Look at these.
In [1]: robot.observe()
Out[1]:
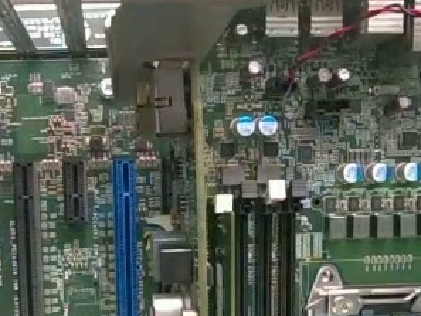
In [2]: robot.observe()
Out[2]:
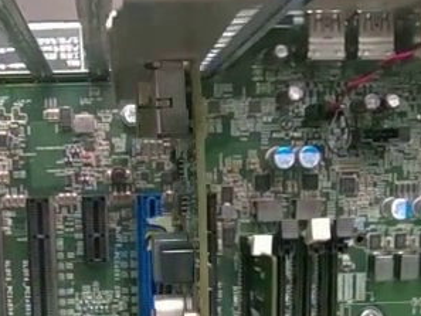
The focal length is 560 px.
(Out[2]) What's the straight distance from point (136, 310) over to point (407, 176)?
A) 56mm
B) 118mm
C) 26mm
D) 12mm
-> B)
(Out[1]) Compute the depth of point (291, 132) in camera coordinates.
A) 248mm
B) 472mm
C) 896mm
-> A)
